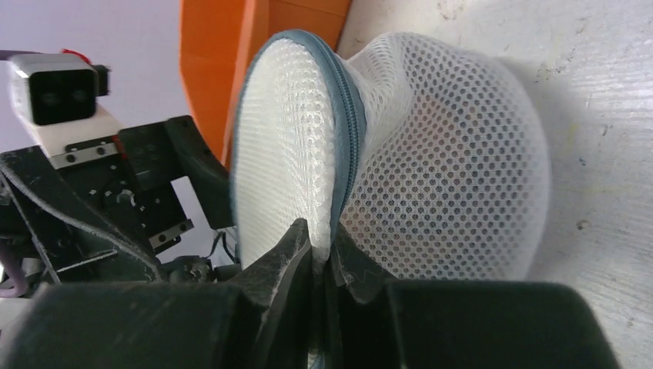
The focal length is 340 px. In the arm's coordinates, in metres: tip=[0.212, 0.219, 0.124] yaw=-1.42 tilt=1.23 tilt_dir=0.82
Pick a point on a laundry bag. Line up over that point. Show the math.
Laundry bag: pixel (390, 142)
Where the gripper would land: (366, 220)
Offset right in the image ~ 0.004 m
Offset up in the image ~ 0.038 m
Image right, in the arm's axes = (cos(yaw), sin(yaw)) = (cos(-1.42), sin(-1.42)) = (0.150, -0.989)
Image up, in the arm's axes = (-sin(yaw), cos(yaw)) = (0.989, 0.150)
Move = offset right * image right + offset up * image up = 0.004 * (0.150, -0.989) + 0.038 * (0.989, 0.150) = (0.038, 0.002) m
Goal = tip + move = (0.212, 0.219) + (0.038, 0.002) = (0.250, 0.221) m
Length of the move = sqrt(0.038**2 + 0.002**2) = 0.038 m
Lined up already (within 0.02 m)? 0.038 >= 0.02, so no
